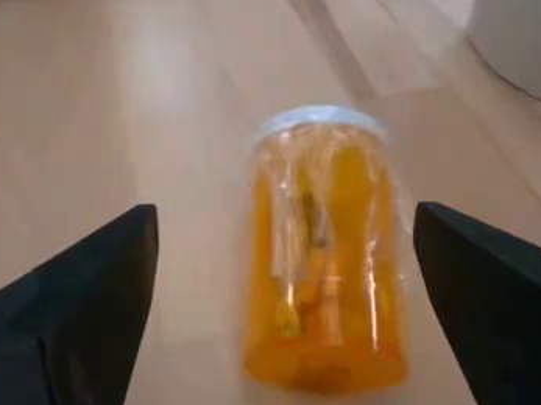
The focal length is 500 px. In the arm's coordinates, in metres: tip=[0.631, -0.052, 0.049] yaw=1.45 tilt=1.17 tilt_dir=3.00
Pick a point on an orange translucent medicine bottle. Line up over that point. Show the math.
Orange translucent medicine bottle: at (325, 307)
Going straight down, the gripper lands at: (287, 280)
Error right in the image: about 0.009 m
Error up in the image: about -0.007 m
Image right, in the arm's axes = (cos(yaw), sin(yaw)) = (cos(1.45), sin(1.45)) = (0.121, 0.993)
Image up, in the arm's axes = (-sin(yaw), cos(yaw)) = (-0.993, 0.121)
Move = error right * image right + error up * image up = 0.009 * (0.121, 0.993) + (-0.007) * (-0.993, 0.121) = (0.008, 0.008) m
Goal = tip + move = (0.631, -0.052) + (0.008, 0.008) = (0.639, -0.044) m
Distance to move = sqrt(0.008^2 + 0.008^2) = 0.011 m
Lined up before moving (within 0.02 m)? 0.011 < 0.02, so yes
